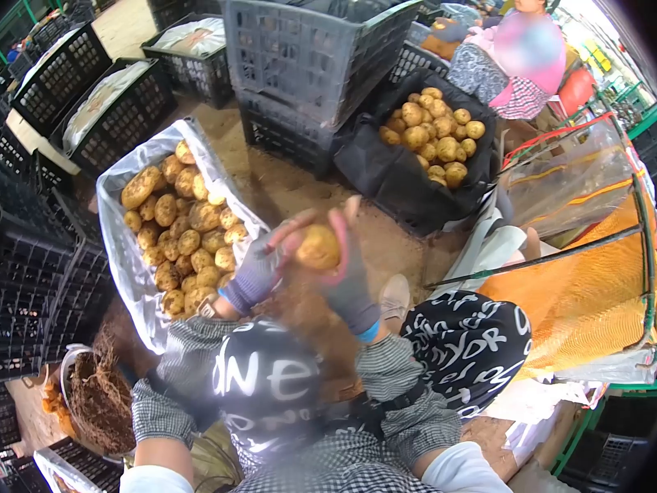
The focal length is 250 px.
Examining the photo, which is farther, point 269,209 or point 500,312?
point 269,209

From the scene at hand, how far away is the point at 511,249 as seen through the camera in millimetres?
580

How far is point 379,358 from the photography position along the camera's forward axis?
13.24 inches

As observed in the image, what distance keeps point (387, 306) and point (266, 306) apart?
1.208ft

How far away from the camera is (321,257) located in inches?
13.00

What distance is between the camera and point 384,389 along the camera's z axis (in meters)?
0.32

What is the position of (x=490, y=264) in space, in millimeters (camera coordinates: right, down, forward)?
(447, 48, 592)

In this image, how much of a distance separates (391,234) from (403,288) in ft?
0.64

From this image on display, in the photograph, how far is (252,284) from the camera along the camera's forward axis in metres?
0.32

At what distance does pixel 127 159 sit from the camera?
1.608 ft

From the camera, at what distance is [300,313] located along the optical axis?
0.73 m

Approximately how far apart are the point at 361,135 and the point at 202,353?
0.57m

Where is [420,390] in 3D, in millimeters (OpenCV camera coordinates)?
(149, 226, 336)

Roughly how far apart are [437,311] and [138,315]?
2.047 feet

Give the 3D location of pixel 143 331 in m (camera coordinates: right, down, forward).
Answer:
(-0.388, 0.178, 0.405)

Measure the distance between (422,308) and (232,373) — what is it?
0.43 metres

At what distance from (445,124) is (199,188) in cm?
79.0

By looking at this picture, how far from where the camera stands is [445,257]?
2.828ft

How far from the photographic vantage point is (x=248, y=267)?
32.5 cm
